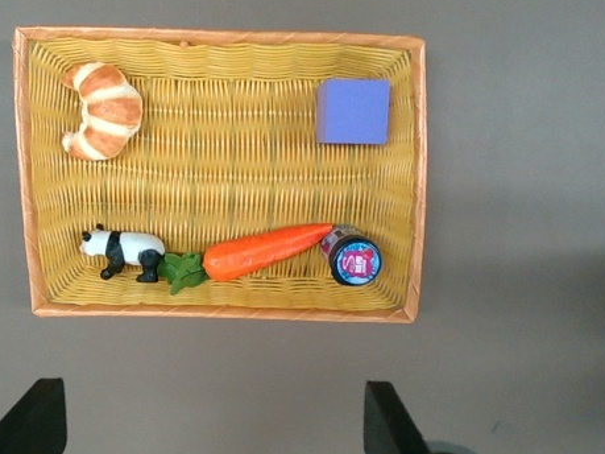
Gripper pointing at the basket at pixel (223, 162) with under 4cm of offset from its axis? No.
Quick check: fingertips to the basket, along the approach axis, how far? 40.4cm.
